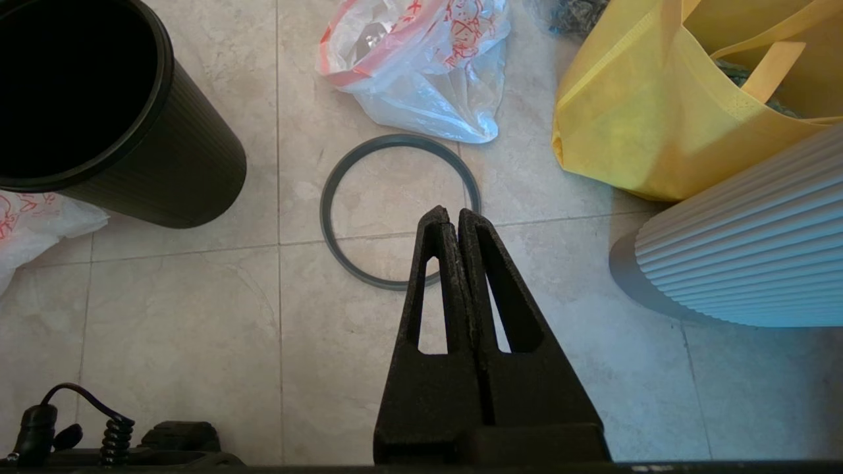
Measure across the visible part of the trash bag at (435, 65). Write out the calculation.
Physical size ≈ 30.7 cm
Endpoints: (320, 52), (503, 73)
Apparent size = √((503 - 320)² + (73 - 52)²) = 184 px
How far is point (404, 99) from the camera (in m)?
0.628
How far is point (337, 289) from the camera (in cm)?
65.8
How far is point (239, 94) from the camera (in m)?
0.727
